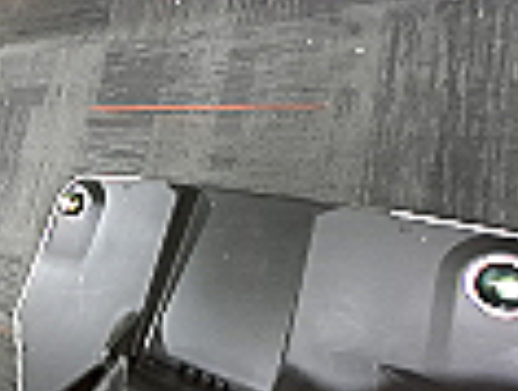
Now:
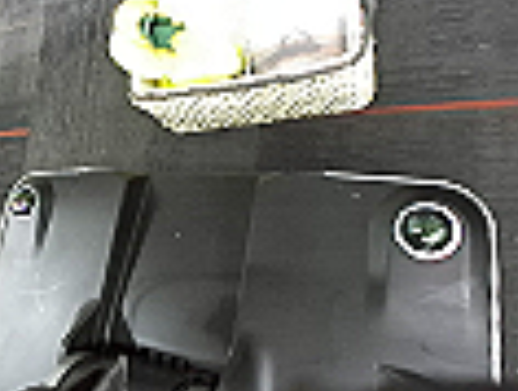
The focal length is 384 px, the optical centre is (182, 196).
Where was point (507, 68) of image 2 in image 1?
out of view
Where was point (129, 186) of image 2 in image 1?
[180, 201]
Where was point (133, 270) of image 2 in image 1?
[178, 284]
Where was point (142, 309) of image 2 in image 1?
[184, 326]
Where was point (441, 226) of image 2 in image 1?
out of view
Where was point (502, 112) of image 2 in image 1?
out of view
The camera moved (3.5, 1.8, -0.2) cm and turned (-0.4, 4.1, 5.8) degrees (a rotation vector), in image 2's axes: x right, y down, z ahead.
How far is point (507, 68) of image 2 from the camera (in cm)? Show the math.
Same point in image 1: out of view, so can't triangulate
Depth by eye ≈ 58.4 cm
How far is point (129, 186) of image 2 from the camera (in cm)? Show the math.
Same point in image 1: (180, 201)
Lens distortion: small
Without the rotation = (180, 201) rotated by (0.4, -4.1, -5.8) degrees = (153, 200)
Disparity in x = 153 - 129 = 24 px
Pixels from centre = 153 - 182 = -29 px
Depth = (focal length · move right - pixels from centre · move ahead) / disparity = (384 · 3.5 - (-29) · (-0.2)) / 24 = (1344 - 5.8) / 24 = 1338.2 / 24 = 55.8 cm
